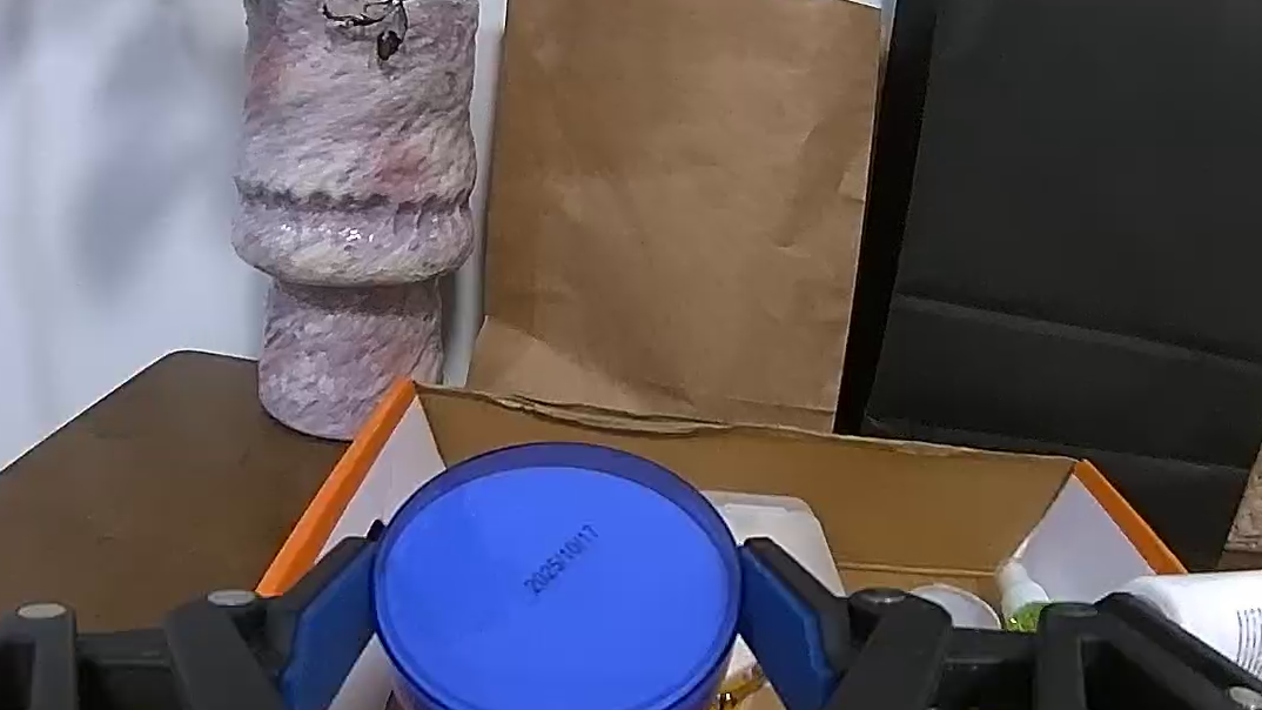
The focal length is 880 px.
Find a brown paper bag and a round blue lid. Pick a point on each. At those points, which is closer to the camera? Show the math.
Brown paper bag: at (684, 192), depth ≈ 45.5 cm
Round blue lid: at (555, 593), depth ≈ 14.0 cm
Comparison: 14.0 < 45.5
Answer: round blue lid
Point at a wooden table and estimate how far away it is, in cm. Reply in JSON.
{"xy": [96, 510], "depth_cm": 38.2}
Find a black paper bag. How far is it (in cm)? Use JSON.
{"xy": [1107, 215], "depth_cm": 37.8}
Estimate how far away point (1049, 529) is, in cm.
38.1
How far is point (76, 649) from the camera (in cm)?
8.3
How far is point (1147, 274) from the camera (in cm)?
38.1
